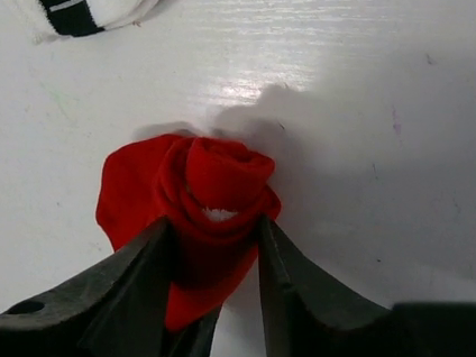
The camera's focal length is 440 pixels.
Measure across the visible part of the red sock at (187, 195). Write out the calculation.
Actual span ≈ 6.2 cm
Edge pixels: (149, 139), (243, 278)
Span in the image = √((243 - 149)² + (278 - 139)²) = 168 px
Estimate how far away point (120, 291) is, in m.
0.086
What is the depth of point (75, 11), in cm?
15.4
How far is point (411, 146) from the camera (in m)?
0.126
